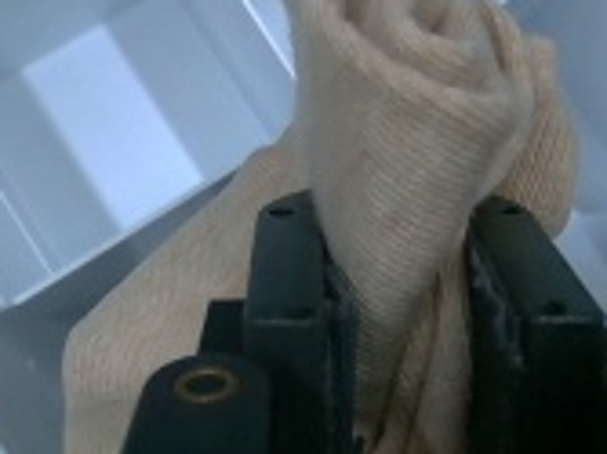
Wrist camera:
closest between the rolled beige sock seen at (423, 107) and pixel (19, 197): rolled beige sock seen at (423, 107)
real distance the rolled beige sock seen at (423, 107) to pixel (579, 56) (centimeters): 14.8
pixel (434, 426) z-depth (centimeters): 9.0
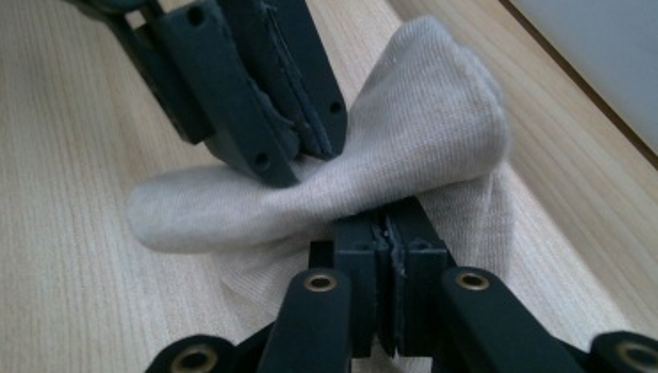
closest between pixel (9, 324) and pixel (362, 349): pixel (362, 349)
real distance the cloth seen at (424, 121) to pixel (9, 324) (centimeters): 12.7
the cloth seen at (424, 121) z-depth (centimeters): 7.0
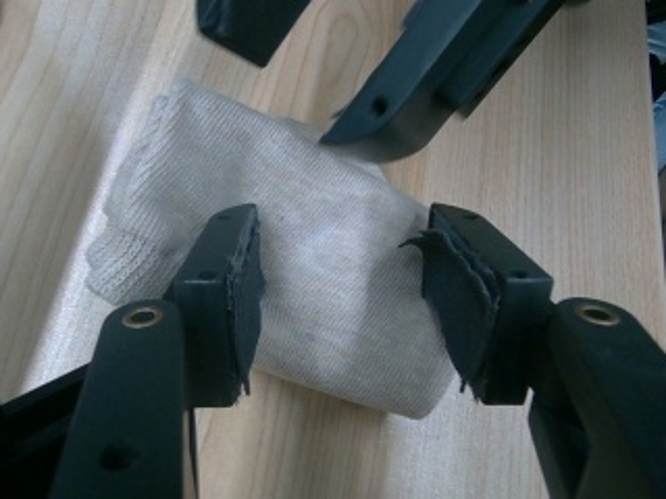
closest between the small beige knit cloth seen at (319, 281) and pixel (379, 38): small beige knit cloth seen at (319, 281)
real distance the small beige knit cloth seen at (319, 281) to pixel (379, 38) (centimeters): 10.0
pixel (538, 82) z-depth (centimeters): 16.1
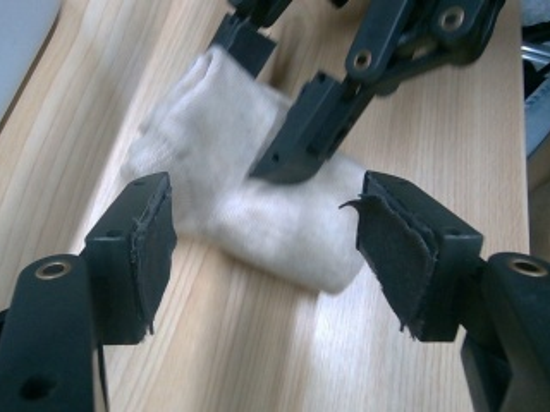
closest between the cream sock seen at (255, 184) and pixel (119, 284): pixel (119, 284)
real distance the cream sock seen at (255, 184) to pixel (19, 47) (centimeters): 10.8
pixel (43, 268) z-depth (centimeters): 6.5
